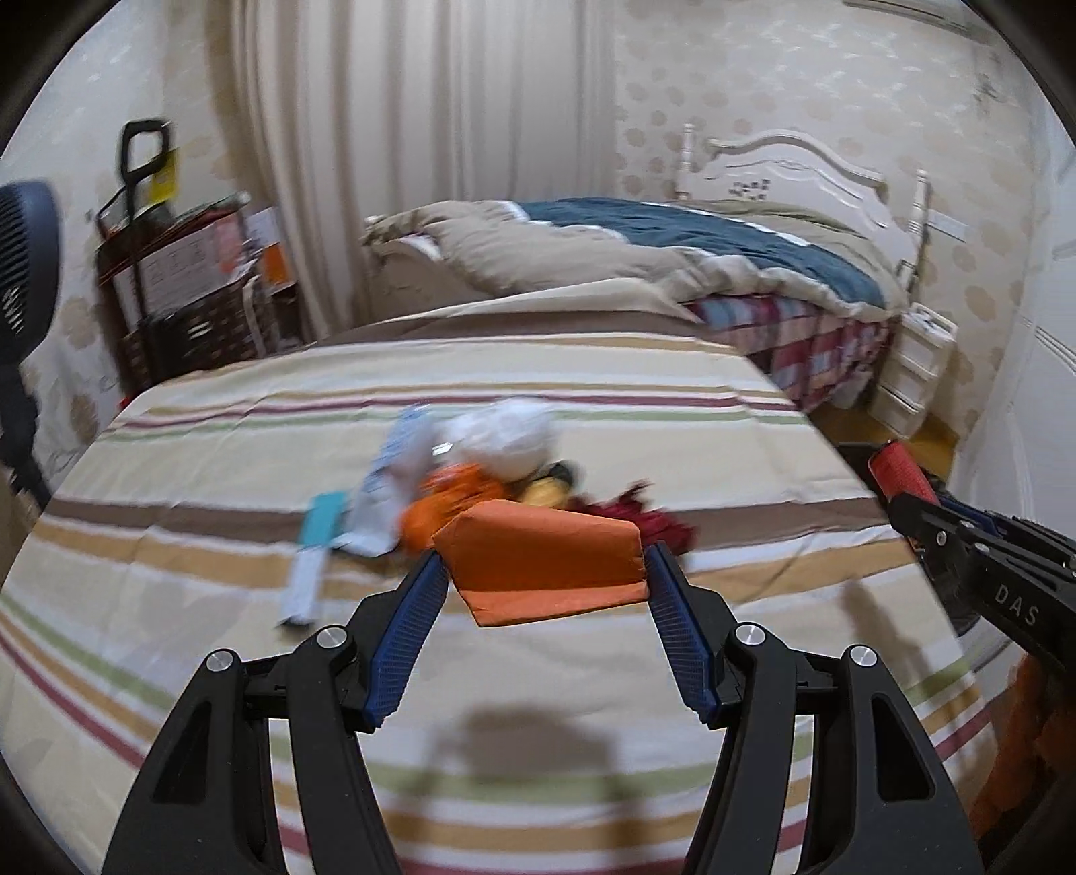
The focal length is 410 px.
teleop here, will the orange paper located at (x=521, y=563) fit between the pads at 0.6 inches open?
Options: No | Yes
No
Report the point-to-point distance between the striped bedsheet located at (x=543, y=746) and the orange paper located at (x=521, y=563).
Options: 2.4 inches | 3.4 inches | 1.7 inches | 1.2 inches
3.4 inches
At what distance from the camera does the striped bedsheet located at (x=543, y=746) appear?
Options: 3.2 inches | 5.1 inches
5.1 inches
